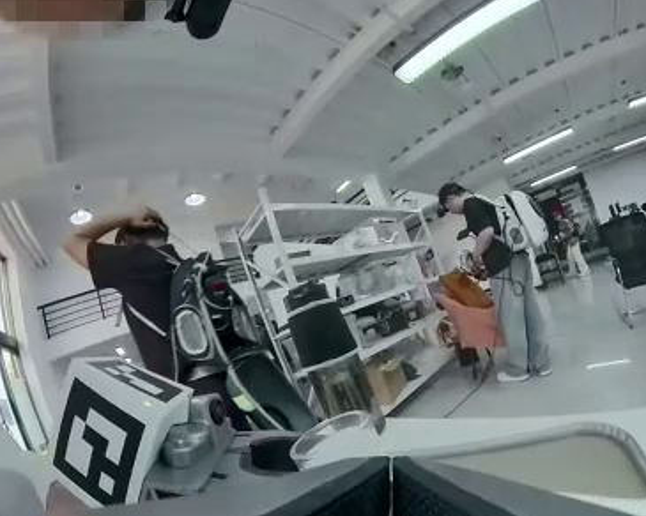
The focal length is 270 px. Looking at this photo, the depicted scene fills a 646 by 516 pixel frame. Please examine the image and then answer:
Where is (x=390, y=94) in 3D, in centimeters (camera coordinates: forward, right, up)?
(273.3, 62.4, 178.3)

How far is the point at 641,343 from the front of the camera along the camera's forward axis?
40.73 inches

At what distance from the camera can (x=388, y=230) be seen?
2.84 m

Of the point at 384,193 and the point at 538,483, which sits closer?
the point at 538,483

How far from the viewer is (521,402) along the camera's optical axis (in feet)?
4.21

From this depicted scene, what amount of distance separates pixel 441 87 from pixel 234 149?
227.6cm

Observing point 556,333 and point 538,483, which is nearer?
point 538,483

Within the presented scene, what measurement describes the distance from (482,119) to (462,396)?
3.40 m

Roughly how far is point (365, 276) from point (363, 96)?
6.153 feet

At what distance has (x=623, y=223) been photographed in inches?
61.18

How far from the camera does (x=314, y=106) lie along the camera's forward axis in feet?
7.84

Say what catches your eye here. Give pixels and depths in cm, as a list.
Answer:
- tray (547, 467): 12.7 cm

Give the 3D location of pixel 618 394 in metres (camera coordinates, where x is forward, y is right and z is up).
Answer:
(0.787, 1.664, -0.695)

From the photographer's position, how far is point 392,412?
1.96 meters

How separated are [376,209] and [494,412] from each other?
2.14m

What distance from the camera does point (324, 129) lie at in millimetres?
3106

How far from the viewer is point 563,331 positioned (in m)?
2.02

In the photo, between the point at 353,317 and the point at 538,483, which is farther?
the point at 353,317
